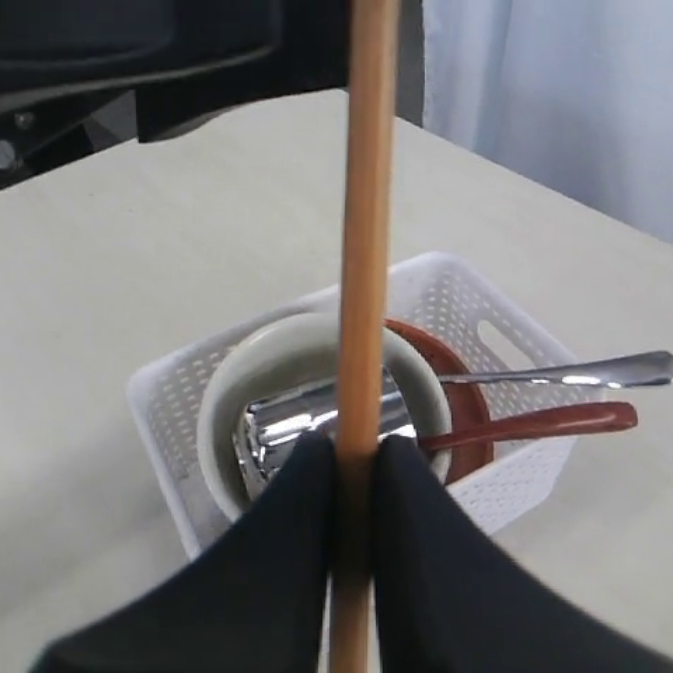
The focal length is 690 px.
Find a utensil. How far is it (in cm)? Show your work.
Location: (595, 417)
Edge pixels: (449, 433), (635, 414)
Apparent span = √((635 − 449)² + (433 − 414)²) = 187 px
Physical span ≈ 8.5 cm
Distance = focal length × physical span ÷ apparent span = 690 × 8.5 ÷ 187 = 31.4 cm
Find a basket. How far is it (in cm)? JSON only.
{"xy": [436, 293], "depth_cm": 44.7}
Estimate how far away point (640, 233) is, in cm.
58.1
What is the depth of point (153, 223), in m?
0.615
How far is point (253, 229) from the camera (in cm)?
60.4
